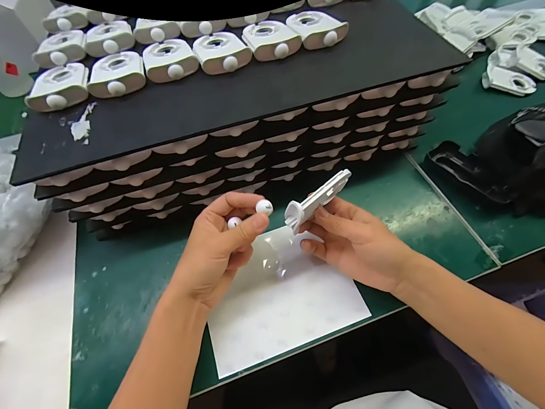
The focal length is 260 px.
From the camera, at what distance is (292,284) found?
307mm

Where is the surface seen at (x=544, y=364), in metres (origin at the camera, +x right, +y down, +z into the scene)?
(0.252, 0.148, 0.238)

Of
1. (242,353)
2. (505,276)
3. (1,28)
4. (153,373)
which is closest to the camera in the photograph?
(153,373)

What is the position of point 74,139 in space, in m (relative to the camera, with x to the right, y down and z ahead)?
(-0.198, -0.065, 0.256)

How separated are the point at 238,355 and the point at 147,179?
0.215 m

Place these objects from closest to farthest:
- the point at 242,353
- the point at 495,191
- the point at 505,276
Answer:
the point at 242,353 < the point at 495,191 < the point at 505,276

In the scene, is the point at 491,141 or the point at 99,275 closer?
the point at 99,275

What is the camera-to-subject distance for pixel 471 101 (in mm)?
498

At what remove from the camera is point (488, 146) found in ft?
1.188

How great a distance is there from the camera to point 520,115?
1.096 ft

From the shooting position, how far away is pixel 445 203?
351 mm

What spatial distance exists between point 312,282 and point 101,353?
0.245 m

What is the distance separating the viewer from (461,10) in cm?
57.0

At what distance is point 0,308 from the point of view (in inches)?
11.96

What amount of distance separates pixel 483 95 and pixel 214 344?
62.0 centimetres

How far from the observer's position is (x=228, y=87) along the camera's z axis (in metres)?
0.280

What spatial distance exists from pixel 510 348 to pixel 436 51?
0.318m

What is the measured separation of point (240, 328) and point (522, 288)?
1184 millimetres

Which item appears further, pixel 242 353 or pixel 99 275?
pixel 99 275

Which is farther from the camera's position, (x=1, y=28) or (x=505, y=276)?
(x=505, y=276)

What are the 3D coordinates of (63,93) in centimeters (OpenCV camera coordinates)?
(-22.2, -11.8, 27.3)

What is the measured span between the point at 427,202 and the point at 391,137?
10.4cm

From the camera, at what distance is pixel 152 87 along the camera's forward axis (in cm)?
29.1
